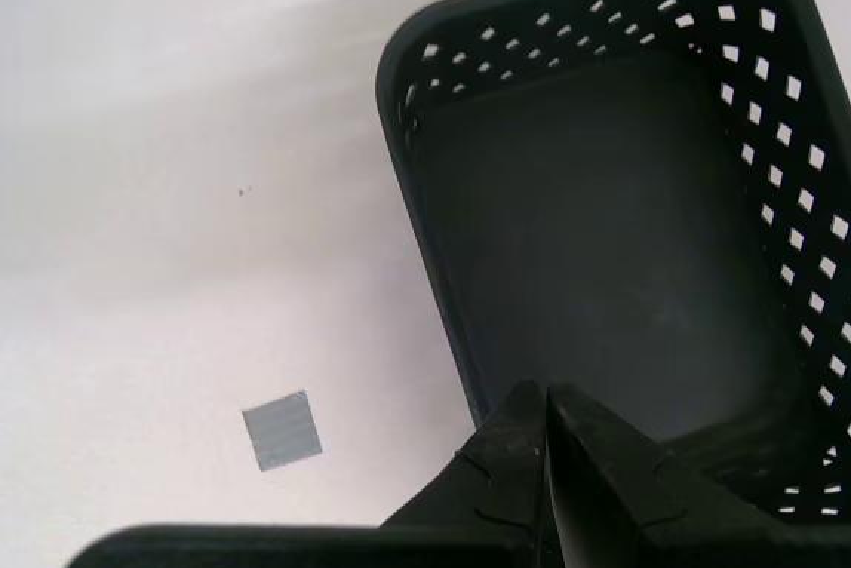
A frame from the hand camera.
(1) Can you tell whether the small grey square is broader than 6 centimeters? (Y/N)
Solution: N.
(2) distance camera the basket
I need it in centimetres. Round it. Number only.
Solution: 22
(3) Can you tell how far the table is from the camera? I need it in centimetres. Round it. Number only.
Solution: 21
